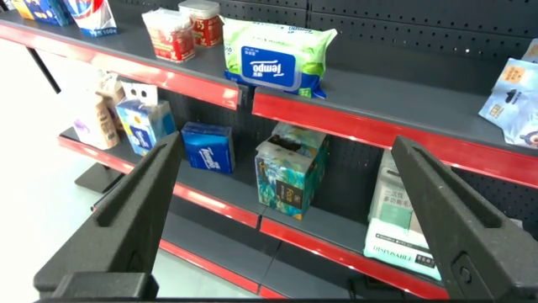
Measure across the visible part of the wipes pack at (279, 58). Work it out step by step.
True size ~ 16.9 cm
Opposite edges: (225, 52), (324, 63)
Apparent size = sqrt((324 - 225)**2 + (63 - 52)**2) = 100 px
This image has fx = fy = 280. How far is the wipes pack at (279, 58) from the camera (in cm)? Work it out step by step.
Depth = focal length * true size / apparent size = 280 * 16.9 / 100 = 47.3 cm
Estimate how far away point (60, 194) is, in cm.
174.7
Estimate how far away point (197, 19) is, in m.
0.592
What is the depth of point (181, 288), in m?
1.174
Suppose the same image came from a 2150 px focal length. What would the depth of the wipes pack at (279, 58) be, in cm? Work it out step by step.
Depth = focal length * true size / apparent size = 2150 * 16.9 / 100 = 363.4 cm
